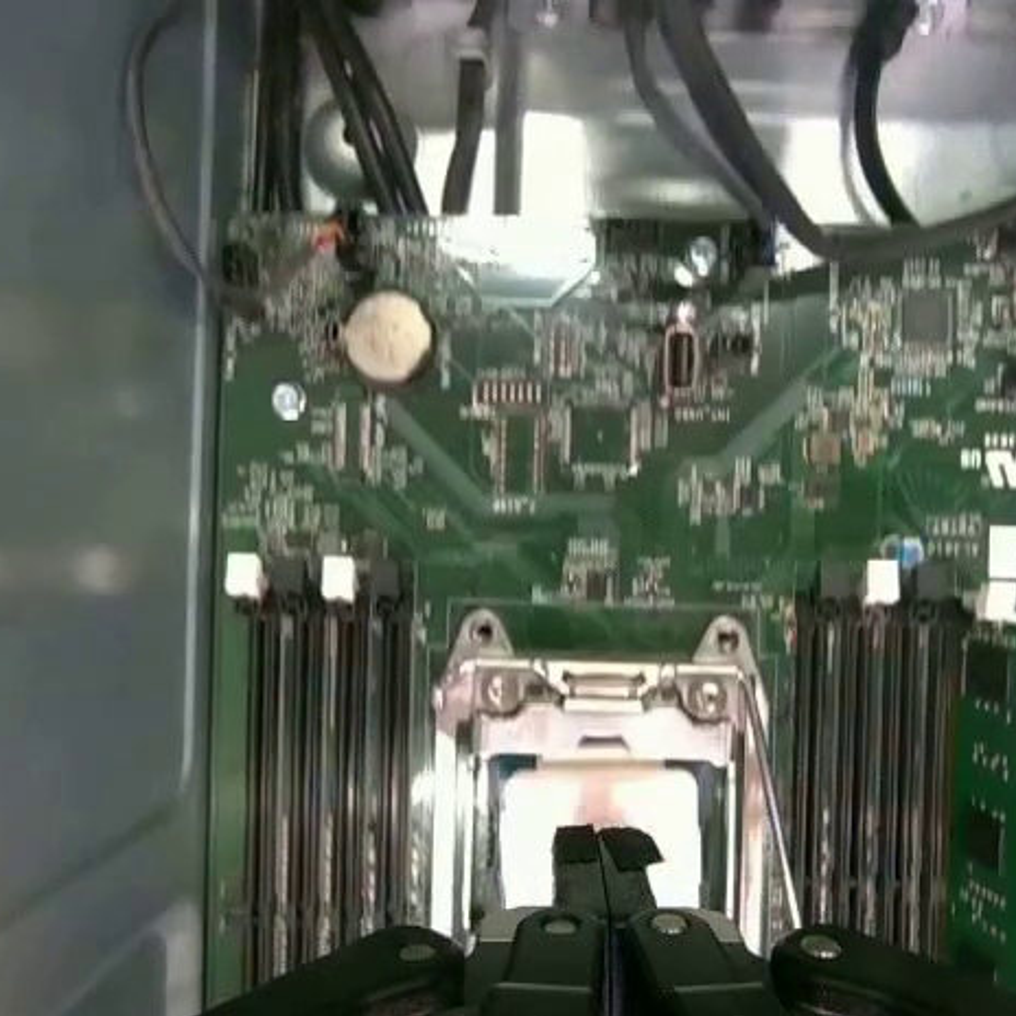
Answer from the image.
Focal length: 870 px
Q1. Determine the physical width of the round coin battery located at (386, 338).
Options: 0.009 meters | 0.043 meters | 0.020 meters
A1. 0.020 meters

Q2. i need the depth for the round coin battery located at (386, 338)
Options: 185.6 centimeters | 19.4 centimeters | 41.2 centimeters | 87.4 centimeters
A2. 19.4 centimeters

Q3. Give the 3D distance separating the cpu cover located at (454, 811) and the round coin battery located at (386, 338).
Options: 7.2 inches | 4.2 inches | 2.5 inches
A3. 4.2 inches

